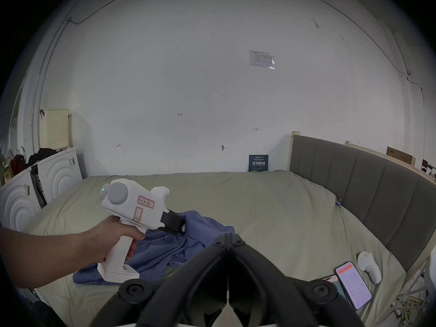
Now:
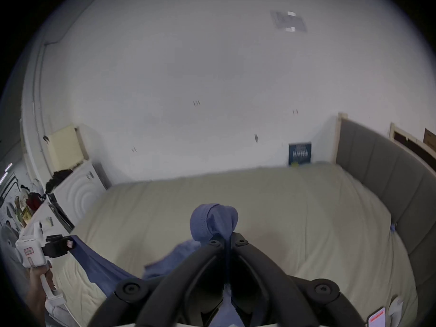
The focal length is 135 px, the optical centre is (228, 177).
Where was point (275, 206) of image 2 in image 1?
[231, 192]
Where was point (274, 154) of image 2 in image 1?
[236, 162]
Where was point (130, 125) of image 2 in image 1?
[120, 122]
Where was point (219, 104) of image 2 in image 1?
[197, 117]
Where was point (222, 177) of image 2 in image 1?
[191, 175]
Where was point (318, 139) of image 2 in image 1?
[274, 152]
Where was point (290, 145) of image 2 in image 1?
[250, 156]
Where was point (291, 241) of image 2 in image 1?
[242, 211]
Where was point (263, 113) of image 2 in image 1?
[229, 128]
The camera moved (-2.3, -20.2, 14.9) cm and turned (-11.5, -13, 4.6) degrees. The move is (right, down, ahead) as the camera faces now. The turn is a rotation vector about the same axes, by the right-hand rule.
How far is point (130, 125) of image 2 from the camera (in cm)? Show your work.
In image 1: (120, 122)
Lens distortion: too large to triangulate
Depth ≈ 83.7 cm
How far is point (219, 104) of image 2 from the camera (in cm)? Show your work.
In image 1: (197, 117)
Lens distortion: too large to triangulate
Depth ≈ 75.1 cm
